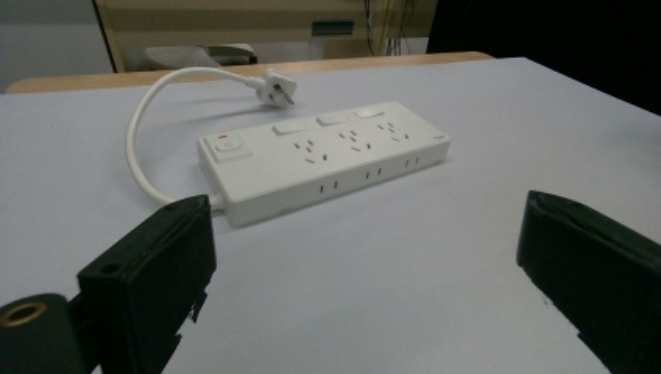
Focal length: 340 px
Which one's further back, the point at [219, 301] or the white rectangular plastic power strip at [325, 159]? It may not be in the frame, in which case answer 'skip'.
the white rectangular plastic power strip at [325, 159]
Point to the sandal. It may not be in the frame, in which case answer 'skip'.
skip
